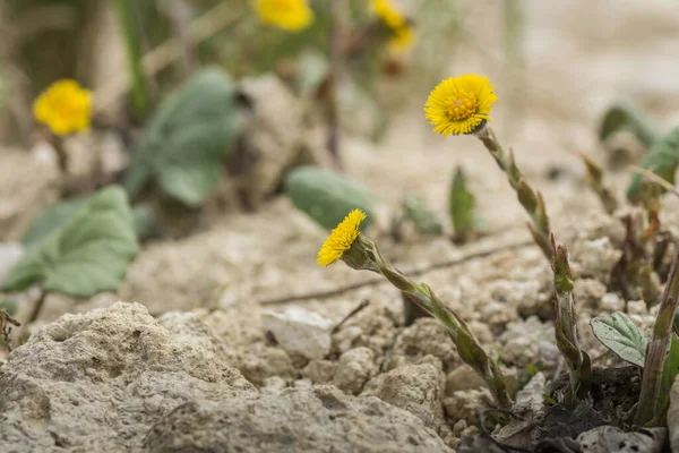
(1) Estimate the distance that separates the gray rock at (300, 332) and the dried twig at (381, 280).
Solution: 6.7 cm.
(2) I'd like the distance from the camera to the dried twig at (381, 280).
Solution: 47.4 cm.
(3) depth check: the thick flower stem at (659, 350) vs the gray rock at (300, 332), which is farther
Solution: The gray rock.
(4) Need depth of the plant stalk at (435, 309) from the camera.
Solution: 35.9 cm.
(5) The stone at (412, 391) — depth?
Solution: 36.5 cm.
